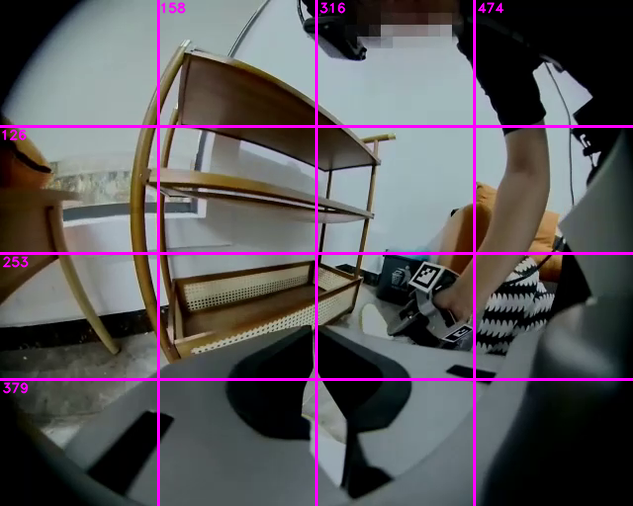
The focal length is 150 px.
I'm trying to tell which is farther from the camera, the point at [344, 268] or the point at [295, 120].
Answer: point at [344, 268]
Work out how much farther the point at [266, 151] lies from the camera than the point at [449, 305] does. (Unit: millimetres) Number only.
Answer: 313
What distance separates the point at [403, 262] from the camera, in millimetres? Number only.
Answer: 779
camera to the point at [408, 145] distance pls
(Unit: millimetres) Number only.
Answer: 830
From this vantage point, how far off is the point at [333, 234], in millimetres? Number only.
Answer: 1008
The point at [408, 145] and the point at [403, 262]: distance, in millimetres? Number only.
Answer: 846
